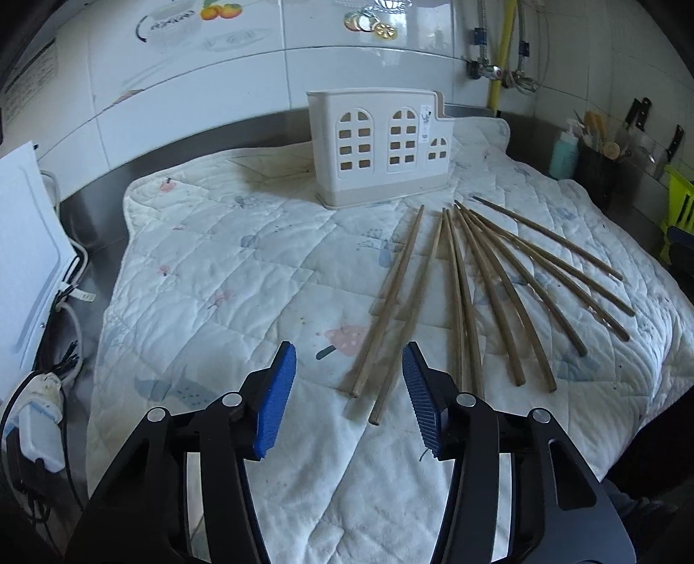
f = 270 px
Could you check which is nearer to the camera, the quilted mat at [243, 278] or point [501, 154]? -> quilted mat at [243, 278]
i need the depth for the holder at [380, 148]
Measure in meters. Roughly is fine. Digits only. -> 0.28
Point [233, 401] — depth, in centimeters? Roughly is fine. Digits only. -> 7
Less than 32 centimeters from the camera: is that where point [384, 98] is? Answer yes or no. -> Yes.
